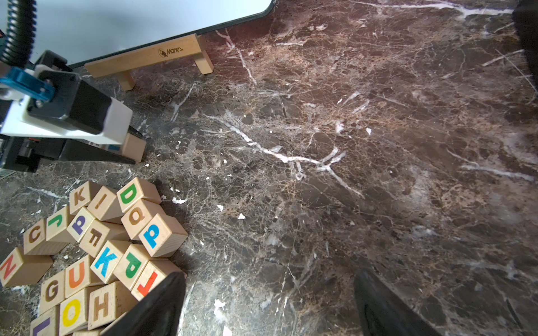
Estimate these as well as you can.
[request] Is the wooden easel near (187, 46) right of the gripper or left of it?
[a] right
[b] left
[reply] [b] left
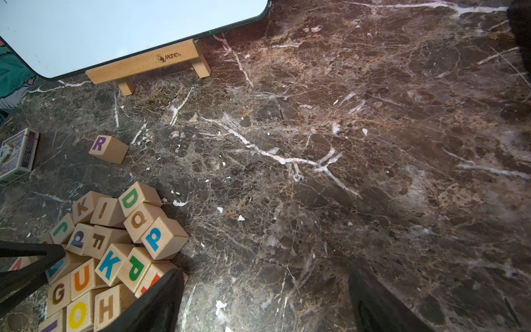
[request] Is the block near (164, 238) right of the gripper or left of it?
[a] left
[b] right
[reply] [a] left
